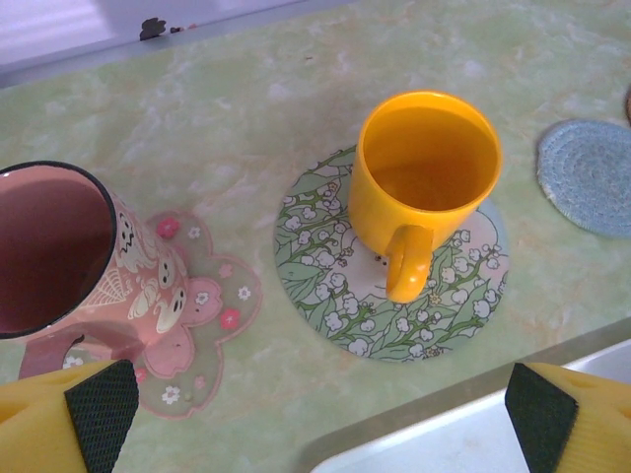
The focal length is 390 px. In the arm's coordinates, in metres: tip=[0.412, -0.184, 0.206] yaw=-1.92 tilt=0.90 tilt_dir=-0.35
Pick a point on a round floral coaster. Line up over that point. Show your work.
Round floral coaster: pixel (336, 286)
Where the gripper would land: (321, 382)
Offset right in the image ~ 0.011 m
Offset up in the image ~ 0.067 m
Image right, in the arm's axes = (cos(yaw), sin(yaw)) = (cos(-1.92), sin(-1.92)) = (-0.342, -0.940)
Image up, in the arm's axes = (-sin(yaw), cos(yaw)) = (0.940, -0.342)
Move = offset right * image right + offset up * image up = 0.011 * (-0.342, -0.940) + 0.067 * (0.940, -0.342) = (0.059, -0.033) m
New position = tip + move = (0.412, -0.184) + (0.059, -0.033) = (0.471, -0.217) m
Length of the move = sqrt(0.059**2 + (-0.033)**2) = 0.068 m
Lined up already (within 0.02 m)? 0.068 >= 0.02, so no
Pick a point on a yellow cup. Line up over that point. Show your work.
Yellow cup: pixel (424, 176)
Where the gripper would land: (321, 382)
Offset right in the image ~ 0.078 m
Offset up in the image ~ 0.150 m
Image right, in the arm's axes = (cos(yaw), sin(yaw)) = (cos(-1.92), sin(-1.92)) = (-0.342, -0.940)
Image up, in the arm's axes = (-sin(yaw), cos(yaw)) = (0.940, -0.342)
Move = offset right * image right + offset up * image up = 0.078 * (-0.342, -0.940) + 0.150 * (0.940, -0.342) = (0.114, -0.125) m
New position = tip + move = (0.412, -0.184) + (0.114, -0.125) = (0.526, -0.309) m
Length of the move = sqrt(0.114**2 + (-0.125)**2) = 0.169 m
Lined up already (within 0.02 m)? 0.169 >= 0.02, so no
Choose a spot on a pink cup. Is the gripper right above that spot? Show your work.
Pink cup: pixel (58, 257)
Where the gripper would land: (321, 382)
Offset right in the image ~ -0.172 m
Offset up in the image ~ 0.071 m
Image right, in the arm's axes = (cos(yaw), sin(yaw)) = (cos(-1.92), sin(-1.92)) = (-0.342, -0.940)
Image up, in the arm's axes = (-sin(yaw), cos(yaw)) = (0.940, -0.342)
Move = offset right * image right + offset up * image up = -0.172 * (-0.342, -0.940) + 0.071 * (0.940, -0.342) = (0.126, 0.137) m
New position = tip + move = (0.412, -0.184) + (0.126, 0.137) = (0.538, -0.047) m
Length of the move = sqrt(0.126**2 + 0.137**2) = 0.186 m
Lined up (within 0.02 m)? 0.186 >= 0.02, so no
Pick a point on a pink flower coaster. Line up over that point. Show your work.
Pink flower coaster: pixel (212, 296)
Where the gripper would land: (321, 382)
Offset right in the image ~ -0.082 m
Offset up in the image ~ 0.058 m
Image right, in the arm's axes = (cos(yaw), sin(yaw)) = (cos(-1.92), sin(-1.92)) = (-0.342, -0.940)
Image up, in the arm's axes = (-sin(yaw), cos(yaw)) = (0.940, -0.342)
Move = offset right * image right + offset up * image up = -0.082 * (-0.342, -0.940) + 0.058 * (0.940, -0.342) = (0.083, 0.057) m
New position = tip + move = (0.412, -0.184) + (0.083, 0.057) = (0.495, -0.127) m
Length of the move = sqrt(0.083**2 + 0.057**2) = 0.101 m
Lined up already (within 0.02 m)? 0.101 >= 0.02, so no
